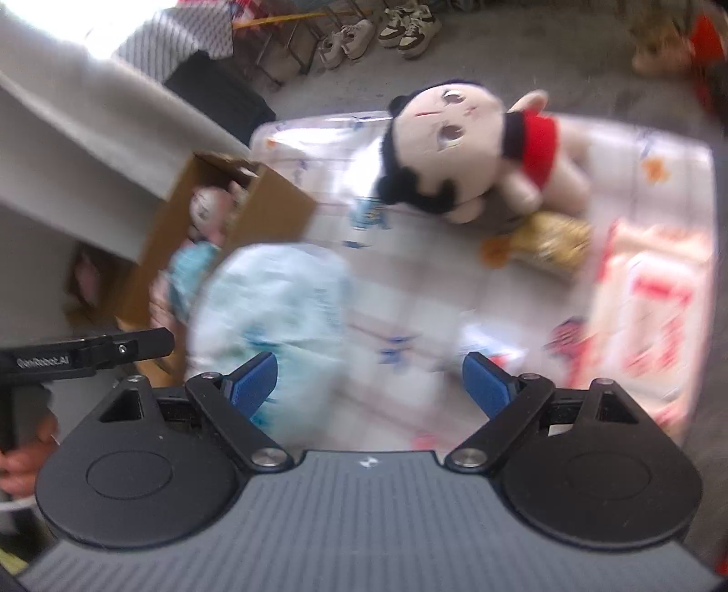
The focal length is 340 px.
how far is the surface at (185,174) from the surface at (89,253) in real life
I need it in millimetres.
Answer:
984 mm.
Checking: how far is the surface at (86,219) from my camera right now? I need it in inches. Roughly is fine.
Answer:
30 in.
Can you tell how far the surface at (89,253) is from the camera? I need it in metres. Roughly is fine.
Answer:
1.08 m.
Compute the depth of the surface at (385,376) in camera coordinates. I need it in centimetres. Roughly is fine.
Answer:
38 cm.
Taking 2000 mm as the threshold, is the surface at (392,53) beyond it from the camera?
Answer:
No.
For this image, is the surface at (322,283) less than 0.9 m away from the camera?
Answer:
Yes.
